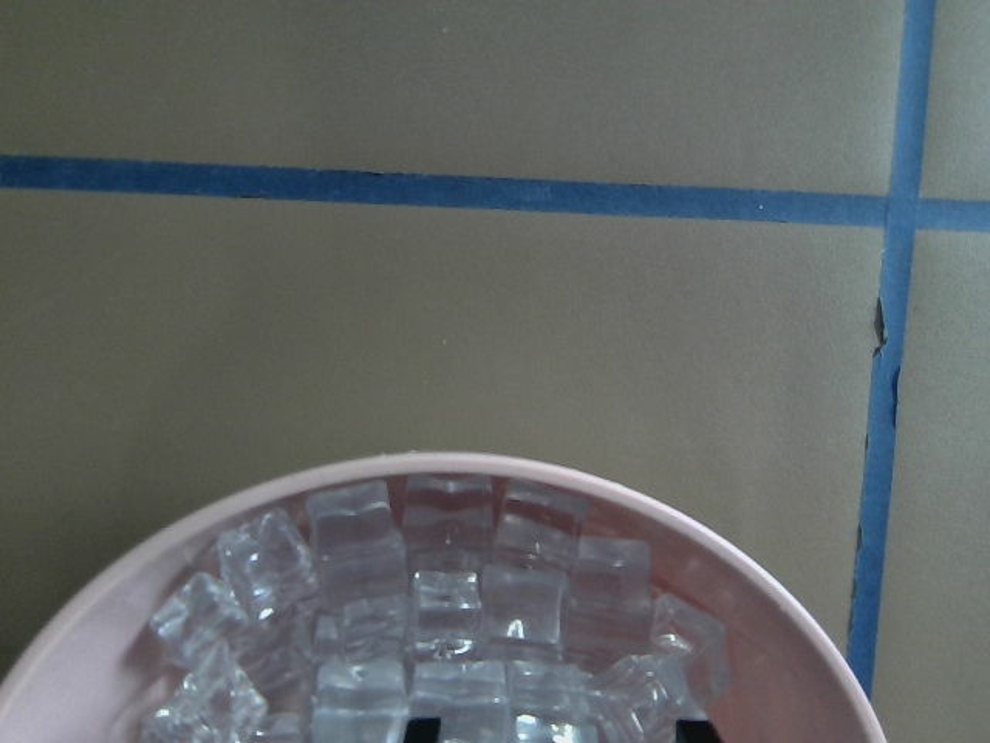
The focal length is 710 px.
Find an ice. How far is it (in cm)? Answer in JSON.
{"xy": [266, 561], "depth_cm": 18.1}
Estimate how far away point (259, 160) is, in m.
0.224
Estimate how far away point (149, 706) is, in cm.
18.9
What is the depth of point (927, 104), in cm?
23.3
